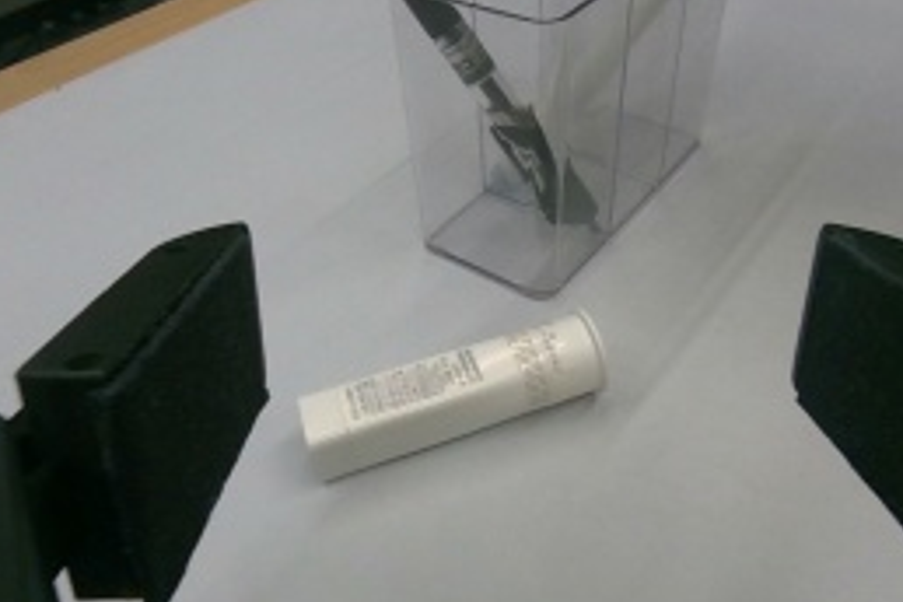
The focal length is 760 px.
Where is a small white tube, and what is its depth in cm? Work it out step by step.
Location: (428, 400)
Edge pixels: (310, 440), (600, 347)
Size in pixels = √((600 − 310)² + (440 − 347)²) = 305 px
Real size ≈ 8.6 cm
Distance from the camera = focal length × real size / size in pixels = 760 × 8.6 / 305 = 21.4 cm
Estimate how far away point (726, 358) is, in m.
0.245
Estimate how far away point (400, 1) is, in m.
0.224
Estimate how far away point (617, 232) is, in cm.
29.5
